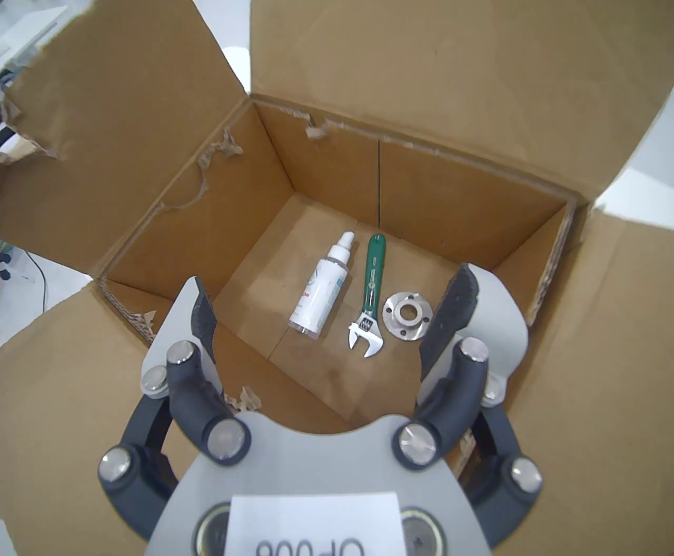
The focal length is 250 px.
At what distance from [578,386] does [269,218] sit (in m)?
0.355

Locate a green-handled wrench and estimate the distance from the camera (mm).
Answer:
[369, 300], 302 mm

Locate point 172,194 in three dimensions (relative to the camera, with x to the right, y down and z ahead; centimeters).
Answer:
(-14.7, -7.0, 23.6)

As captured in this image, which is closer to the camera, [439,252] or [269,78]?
[269,78]

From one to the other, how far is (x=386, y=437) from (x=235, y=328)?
30.7cm

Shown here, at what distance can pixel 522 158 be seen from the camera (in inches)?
6.17

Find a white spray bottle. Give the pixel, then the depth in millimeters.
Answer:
(321, 296), 287 millimeters

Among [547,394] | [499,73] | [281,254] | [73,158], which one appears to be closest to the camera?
[547,394]

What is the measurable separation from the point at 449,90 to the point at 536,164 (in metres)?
0.075

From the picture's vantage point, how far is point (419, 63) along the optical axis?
0.162 m

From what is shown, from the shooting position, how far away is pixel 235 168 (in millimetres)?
280

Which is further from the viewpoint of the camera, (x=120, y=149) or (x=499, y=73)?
(x=120, y=149)

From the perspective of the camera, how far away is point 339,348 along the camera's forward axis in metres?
0.297

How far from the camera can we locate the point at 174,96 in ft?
0.666

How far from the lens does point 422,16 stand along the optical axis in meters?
0.148

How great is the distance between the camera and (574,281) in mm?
131

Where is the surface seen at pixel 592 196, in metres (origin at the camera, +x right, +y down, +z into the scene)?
(0.166, -0.045, 0.144)

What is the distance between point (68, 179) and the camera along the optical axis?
0.559 feet

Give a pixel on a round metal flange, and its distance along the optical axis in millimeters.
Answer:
[407, 314], 290 millimeters

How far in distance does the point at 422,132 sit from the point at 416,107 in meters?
0.018
